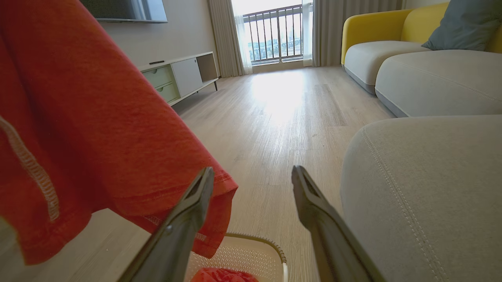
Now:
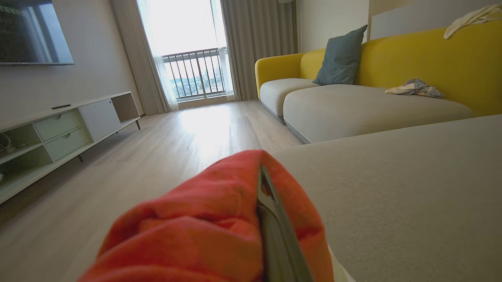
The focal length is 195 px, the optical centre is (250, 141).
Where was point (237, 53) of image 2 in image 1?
[324, 11]
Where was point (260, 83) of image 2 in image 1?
[347, 45]
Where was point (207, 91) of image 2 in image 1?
[283, 54]
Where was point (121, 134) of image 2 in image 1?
[201, 93]
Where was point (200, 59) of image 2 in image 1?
[281, 18]
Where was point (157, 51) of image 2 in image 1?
[238, 10]
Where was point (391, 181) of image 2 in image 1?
out of view
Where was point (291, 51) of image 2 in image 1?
[392, 7]
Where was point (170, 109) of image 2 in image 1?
[244, 73]
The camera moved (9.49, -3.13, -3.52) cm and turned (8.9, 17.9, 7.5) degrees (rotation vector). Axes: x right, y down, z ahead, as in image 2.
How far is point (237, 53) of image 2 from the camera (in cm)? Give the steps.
Same point in image 1: (324, 11)
Lens distortion: small
Corrected for the turn = (324, 11) rotated by (-8.9, -17.9, -7.5) degrees = (243, 53)
Disparity in x = 243 - 237 = 6 px, too small to triangulate
Depth ≈ 331.9 cm
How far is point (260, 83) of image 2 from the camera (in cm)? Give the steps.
Same point in image 1: (347, 45)
Lens distortion: small
Corrected for the turn = (347, 45) rotated by (-8.9, -17.9, -7.5) degrees = (267, 80)
Disparity in x = 267 - 260 = 7 px, too small to triangulate
Depth ≈ 278.0 cm
